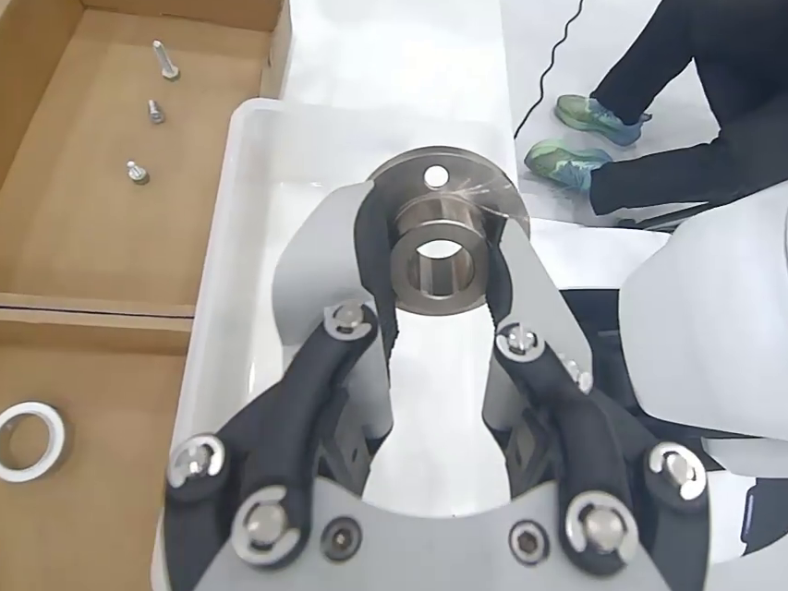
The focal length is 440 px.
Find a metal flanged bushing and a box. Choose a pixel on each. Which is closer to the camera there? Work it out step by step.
Metal flanged bushing: at (447, 204), depth: about 13.0 cm
Box: at (17, 268), depth: about 31.8 cm
Comparison: 13.0 < 31.8
Closer: metal flanged bushing
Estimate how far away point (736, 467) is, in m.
0.367
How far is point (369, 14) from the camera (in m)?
0.494
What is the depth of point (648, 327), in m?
0.396
